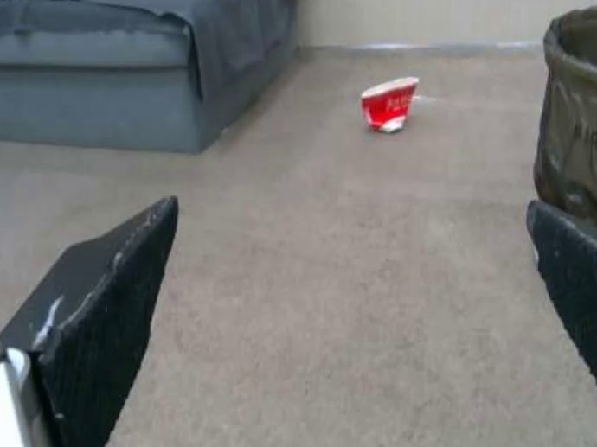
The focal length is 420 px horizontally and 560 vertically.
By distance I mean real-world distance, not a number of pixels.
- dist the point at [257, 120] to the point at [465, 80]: 63.0 cm
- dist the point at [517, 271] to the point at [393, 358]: 24.5 cm
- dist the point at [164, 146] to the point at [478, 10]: 110.9 cm
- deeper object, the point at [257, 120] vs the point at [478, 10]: the point at [478, 10]
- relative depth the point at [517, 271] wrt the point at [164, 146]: -41.0 cm
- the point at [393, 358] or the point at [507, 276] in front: the point at [393, 358]
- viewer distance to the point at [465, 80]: 125.8 cm
